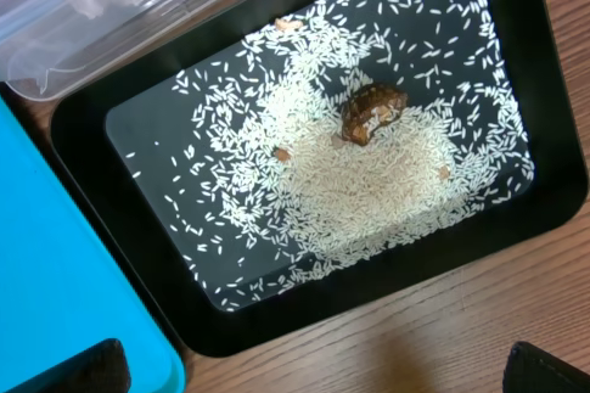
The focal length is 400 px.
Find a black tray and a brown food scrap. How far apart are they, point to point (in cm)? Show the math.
Black tray: pixel (218, 333), depth ≈ 28.6 cm
Brown food scrap: pixel (375, 105), depth ≈ 22.5 cm
Gap across the image ≈ 18.2 cm
Depth gap = 28.6 - 22.5 = 6.1 cm
Straight-line distance = √(gap across the image² + depth gap²) = √(18.2² + 6.1²) = 19.2 cm
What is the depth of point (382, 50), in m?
0.24
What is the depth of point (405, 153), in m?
0.26
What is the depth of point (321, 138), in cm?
25.6
